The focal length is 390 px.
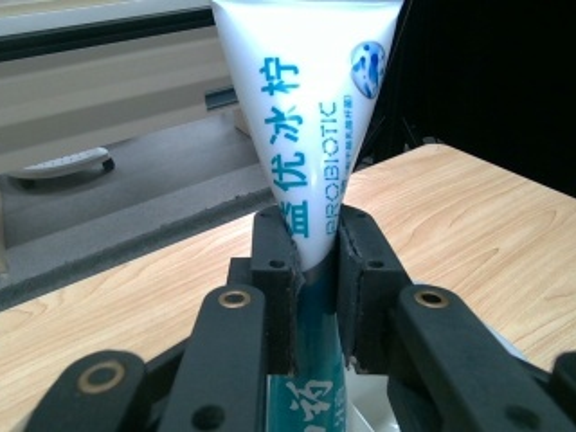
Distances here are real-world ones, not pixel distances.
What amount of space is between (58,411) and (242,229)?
0.35 metres

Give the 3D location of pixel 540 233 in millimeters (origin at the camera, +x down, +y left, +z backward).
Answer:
(16, -239, -379)

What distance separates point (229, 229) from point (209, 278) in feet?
0.23

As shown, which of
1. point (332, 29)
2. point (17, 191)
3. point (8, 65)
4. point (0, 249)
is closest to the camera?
point (332, 29)

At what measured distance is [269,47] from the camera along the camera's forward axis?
7.5 centimetres

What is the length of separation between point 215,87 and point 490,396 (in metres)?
1.42

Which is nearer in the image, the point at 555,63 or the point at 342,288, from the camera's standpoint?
the point at 342,288

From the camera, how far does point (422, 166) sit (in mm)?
490

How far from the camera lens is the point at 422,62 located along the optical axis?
1.31m

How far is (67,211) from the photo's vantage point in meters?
1.50

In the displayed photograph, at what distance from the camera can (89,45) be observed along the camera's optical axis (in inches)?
30.74

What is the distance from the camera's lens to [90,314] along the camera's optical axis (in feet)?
1.02

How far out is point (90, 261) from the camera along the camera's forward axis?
49.76 inches

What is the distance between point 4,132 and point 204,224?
66.9 cm

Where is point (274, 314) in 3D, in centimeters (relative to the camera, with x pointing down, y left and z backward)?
(2.0, 0.3, -7.9)

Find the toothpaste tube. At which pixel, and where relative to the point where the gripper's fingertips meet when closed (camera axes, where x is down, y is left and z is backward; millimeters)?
[312, 108], offset (-28, 0, 35)

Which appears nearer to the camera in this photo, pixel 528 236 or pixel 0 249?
pixel 528 236

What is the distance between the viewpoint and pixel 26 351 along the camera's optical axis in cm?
28.1
